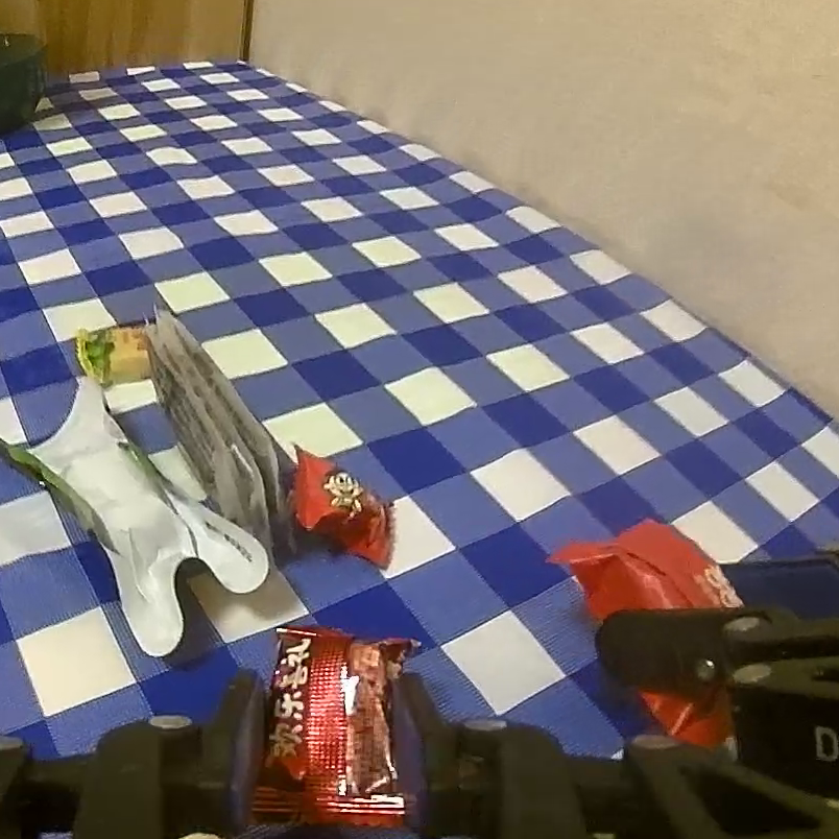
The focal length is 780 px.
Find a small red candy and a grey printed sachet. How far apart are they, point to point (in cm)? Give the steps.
Small red candy: pixel (338, 504), depth: about 23.0 cm
Grey printed sachet: pixel (213, 426), depth: about 21.8 cm
Offset in the image plane: about 4.2 cm
Depth offset = 23.0 - 21.8 = 1.2 cm
Straight-line distance = sqrt(offset in the image plane^2 + depth offset^2) = sqrt(4.2^2 + 1.2^2) = 4.4 cm
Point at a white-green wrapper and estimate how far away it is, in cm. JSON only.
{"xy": [135, 509], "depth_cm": 22.0}
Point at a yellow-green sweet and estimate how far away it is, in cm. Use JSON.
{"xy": [114, 355], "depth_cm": 29.1}
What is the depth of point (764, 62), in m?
0.295
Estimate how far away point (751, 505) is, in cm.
28.3
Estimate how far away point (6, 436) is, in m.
0.269
